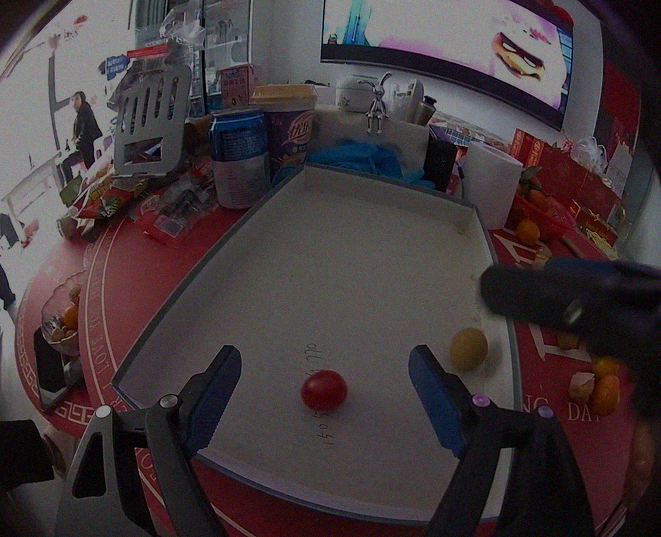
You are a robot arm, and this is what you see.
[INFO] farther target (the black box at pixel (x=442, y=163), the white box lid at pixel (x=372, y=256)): The black box
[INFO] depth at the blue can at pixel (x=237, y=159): 22 centimeters
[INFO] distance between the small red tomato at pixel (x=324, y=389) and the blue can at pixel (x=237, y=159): 22 centimeters
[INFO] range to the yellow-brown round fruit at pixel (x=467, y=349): 13 centimeters
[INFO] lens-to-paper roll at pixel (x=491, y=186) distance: 24 centimeters
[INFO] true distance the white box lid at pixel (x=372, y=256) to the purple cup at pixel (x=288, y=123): 17 centimeters
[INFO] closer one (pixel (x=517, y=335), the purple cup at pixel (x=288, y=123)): Pixel (x=517, y=335)
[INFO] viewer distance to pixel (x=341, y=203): 28 centimeters
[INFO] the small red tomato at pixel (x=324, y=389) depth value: 11 centimeters
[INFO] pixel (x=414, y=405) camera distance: 13 centimeters
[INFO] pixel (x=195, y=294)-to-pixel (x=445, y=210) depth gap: 11 centimeters
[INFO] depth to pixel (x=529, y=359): 15 centimeters
